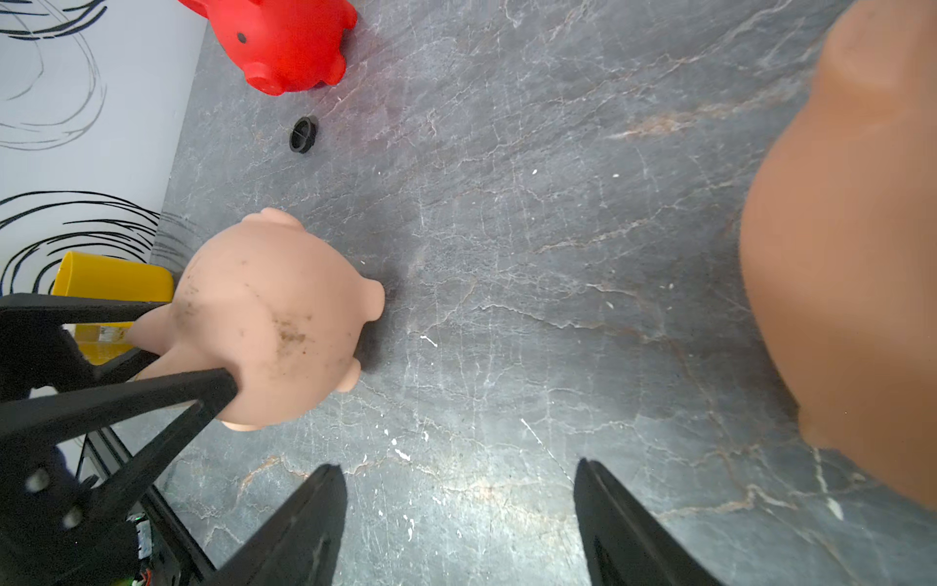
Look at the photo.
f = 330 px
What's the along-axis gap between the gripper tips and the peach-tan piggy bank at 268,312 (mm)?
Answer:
80 mm
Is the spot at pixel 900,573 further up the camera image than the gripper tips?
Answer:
no
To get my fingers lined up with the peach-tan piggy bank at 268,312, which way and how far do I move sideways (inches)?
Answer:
left: 4.0 in
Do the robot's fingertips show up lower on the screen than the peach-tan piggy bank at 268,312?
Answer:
yes
